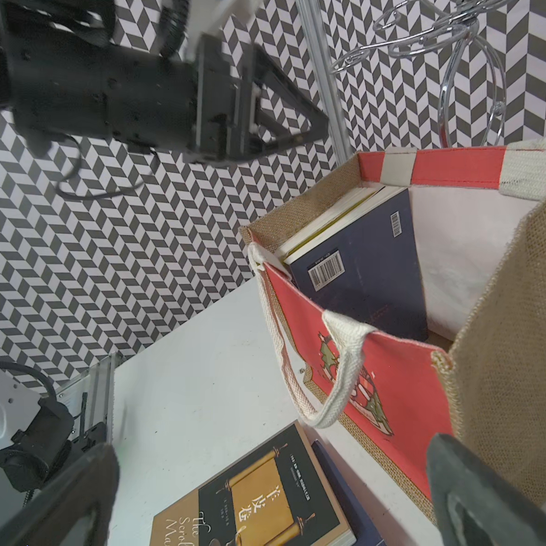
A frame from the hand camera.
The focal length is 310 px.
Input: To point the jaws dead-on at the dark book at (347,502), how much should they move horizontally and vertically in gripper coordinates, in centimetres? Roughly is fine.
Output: right 10 centimetres, down 23 centimetres
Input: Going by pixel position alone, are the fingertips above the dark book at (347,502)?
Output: yes
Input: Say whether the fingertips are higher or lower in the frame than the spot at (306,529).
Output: higher
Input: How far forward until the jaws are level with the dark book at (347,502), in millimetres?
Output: approximately 120 millimetres
